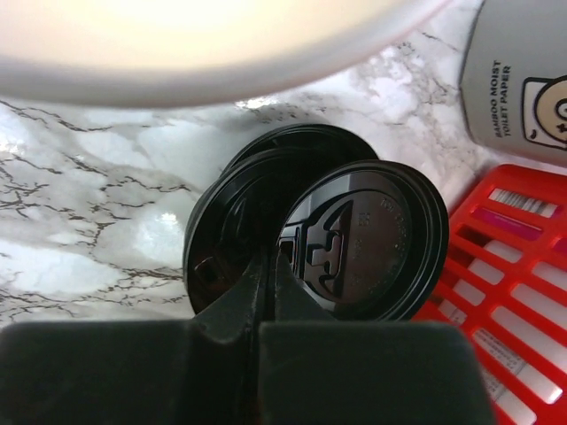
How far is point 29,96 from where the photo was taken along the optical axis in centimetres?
12.5

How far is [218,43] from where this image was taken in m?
0.14

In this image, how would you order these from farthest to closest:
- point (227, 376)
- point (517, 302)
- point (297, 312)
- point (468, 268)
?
1. point (468, 268)
2. point (517, 302)
3. point (297, 312)
4. point (227, 376)

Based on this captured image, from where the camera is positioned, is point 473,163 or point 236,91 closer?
point 236,91

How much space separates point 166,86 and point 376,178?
9.6 centimetres

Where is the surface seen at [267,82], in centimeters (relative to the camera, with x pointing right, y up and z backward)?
(-0.8, 5.8, -15.3)

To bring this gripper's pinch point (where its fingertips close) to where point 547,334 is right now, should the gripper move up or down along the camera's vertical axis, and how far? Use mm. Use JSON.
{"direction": "down", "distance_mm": 33}

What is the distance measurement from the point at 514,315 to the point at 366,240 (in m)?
0.08

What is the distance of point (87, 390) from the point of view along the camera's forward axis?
30mm

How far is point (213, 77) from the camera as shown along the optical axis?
0.14 m

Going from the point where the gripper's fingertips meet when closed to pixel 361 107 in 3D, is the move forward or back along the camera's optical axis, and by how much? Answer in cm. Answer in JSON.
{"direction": "forward", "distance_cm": 2.7}

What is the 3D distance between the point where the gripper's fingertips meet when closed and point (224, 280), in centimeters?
2.6

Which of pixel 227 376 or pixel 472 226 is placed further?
pixel 472 226

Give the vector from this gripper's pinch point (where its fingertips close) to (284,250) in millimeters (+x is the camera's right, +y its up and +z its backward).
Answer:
(6, 4, -5)

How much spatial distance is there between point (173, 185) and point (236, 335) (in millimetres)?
108

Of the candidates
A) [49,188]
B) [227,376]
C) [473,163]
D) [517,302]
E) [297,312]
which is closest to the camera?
[227,376]

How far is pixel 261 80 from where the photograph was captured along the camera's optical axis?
5.95 inches

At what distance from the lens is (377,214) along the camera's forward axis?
163mm

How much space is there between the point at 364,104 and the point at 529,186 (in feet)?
0.35

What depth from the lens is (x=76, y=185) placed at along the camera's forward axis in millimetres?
144

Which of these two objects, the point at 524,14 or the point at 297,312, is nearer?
the point at 297,312

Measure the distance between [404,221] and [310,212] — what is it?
5.0cm

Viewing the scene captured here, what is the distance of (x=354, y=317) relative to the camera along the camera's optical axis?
0.17 m

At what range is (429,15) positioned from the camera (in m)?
0.17

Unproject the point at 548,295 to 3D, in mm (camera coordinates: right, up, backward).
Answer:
(121, -37, -158)

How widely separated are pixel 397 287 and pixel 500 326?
52 mm

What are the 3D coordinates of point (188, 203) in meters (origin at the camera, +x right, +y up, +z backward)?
(-0.046, 0.005, -0.165)
